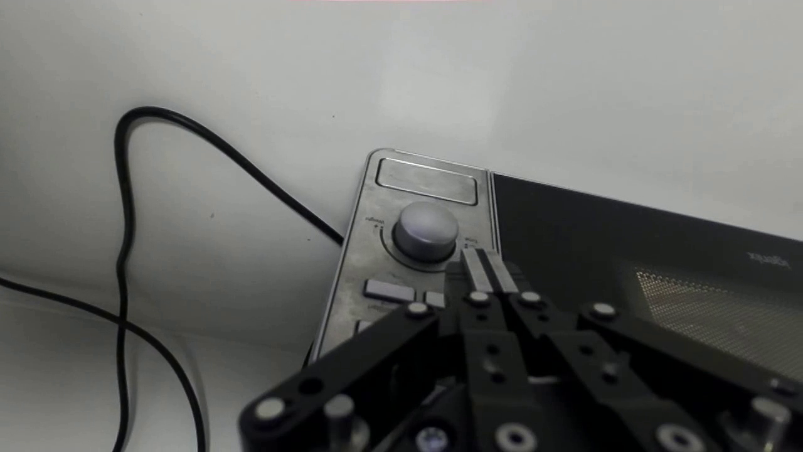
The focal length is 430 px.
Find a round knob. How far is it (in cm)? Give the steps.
Pixel: (428, 231)
Edge pixels: (395, 223), (456, 240)
Span in the image = sqrt((456 - 395)^2 + (240 - 223)^2) = 63 px
Physical span ≈ 3.1 cm
Depth = focal length * physical span / span in the image = 430 * 3.1 / 63 = 21.2 cm
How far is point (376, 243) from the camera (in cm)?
21.2
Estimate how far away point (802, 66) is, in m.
0.23
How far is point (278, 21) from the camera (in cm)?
24.0
